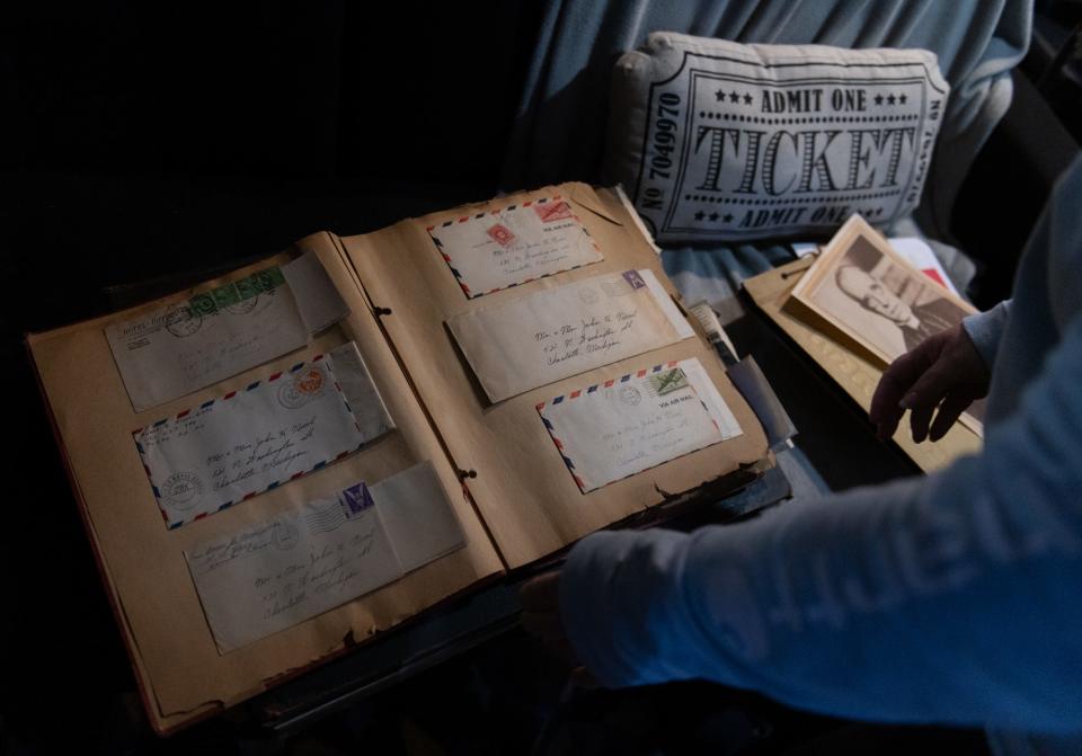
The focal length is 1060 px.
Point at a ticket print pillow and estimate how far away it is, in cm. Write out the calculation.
Position in the image: (769, 136)
Opposite edges: (610, 140), (938, 130)
Size in the image = √((938 - 610)² + (140 - 130)²) = 328 px
Actual size ≈ 32.0 cm
Distance from the camera = focal length · actual size / size in the image = 1060 · 32.0 / 328 = 103.4 cm
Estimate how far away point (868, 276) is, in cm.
104.8
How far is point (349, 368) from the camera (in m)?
0.756
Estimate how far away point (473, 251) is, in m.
0.839
